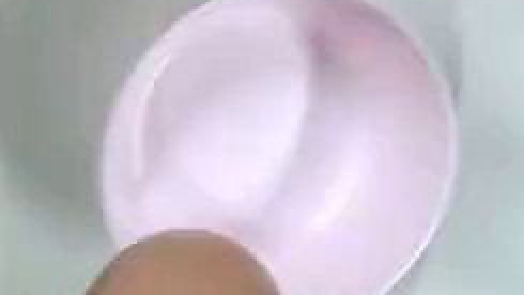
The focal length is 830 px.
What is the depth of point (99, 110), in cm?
29.8
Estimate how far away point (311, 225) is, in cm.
31.5
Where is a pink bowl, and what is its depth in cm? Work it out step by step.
Location: (287, 125)
Endpoints: (124, 85), (450, 191)
Size in the image = sqrt((450 - 124)^2 + (191 - 85)^2) = 343 px
Actual size: about 12.0 cm
Distance from the camera = focal length * actual size / size in the image = 830 * 12.0 / 343 = 29.0 cm
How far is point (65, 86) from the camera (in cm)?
29.4
